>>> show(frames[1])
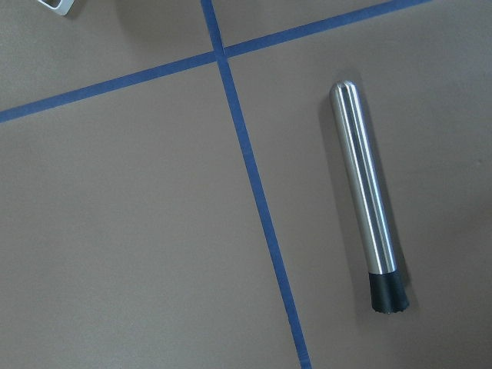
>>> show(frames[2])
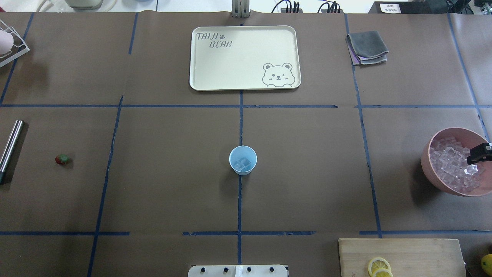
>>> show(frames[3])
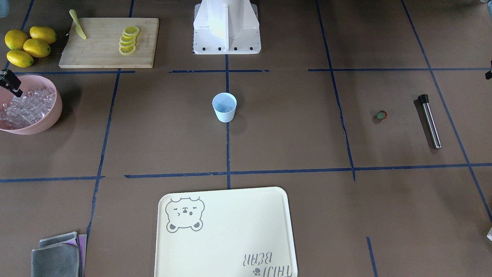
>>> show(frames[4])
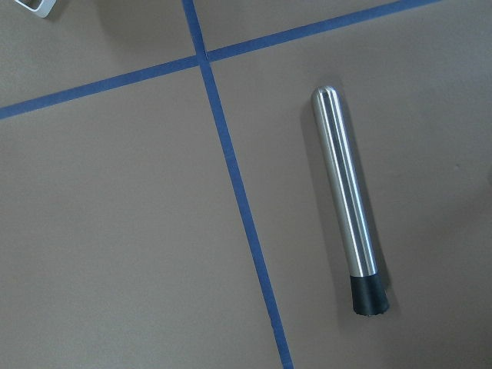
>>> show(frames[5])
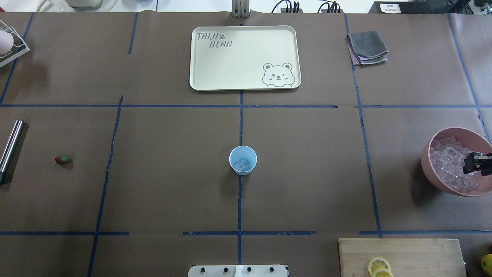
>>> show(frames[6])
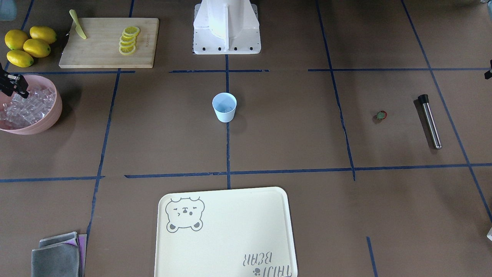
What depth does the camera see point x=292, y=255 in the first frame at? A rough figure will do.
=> 339 millimetres
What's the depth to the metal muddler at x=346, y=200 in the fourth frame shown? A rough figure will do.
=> 324 millimetres
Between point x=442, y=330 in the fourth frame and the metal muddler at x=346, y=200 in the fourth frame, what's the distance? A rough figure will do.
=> 166 millimetres
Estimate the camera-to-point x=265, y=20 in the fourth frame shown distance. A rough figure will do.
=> 329 millimetres
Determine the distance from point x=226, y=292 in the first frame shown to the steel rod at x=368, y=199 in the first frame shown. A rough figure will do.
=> 157 millimetres
